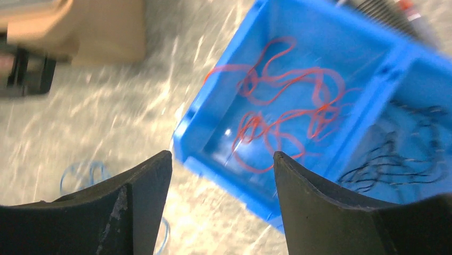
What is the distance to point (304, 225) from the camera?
0.086 metres

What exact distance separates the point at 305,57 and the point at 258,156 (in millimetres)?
159

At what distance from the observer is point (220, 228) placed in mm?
345

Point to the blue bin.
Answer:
(341, 37)

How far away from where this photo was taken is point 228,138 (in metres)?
0.347

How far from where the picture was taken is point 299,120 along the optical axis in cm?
33.1

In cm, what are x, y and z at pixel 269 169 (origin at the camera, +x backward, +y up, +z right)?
(-33.5, -6.4, 5.7)

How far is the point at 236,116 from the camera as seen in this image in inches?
13.59

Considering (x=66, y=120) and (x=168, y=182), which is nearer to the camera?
(x=168, y=182)

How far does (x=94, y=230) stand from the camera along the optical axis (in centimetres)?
6.5

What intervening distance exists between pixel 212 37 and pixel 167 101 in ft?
0.405

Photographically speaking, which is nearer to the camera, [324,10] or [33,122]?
[324,10]

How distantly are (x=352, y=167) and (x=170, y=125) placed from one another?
0.274 metres

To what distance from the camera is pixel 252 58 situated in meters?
0.311

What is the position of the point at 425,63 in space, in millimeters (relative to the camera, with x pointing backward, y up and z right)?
(-215, 59, 184)

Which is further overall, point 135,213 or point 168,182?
point 168,182

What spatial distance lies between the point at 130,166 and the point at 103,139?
0.222 ft

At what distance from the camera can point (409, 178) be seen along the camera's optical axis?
29.8 cm
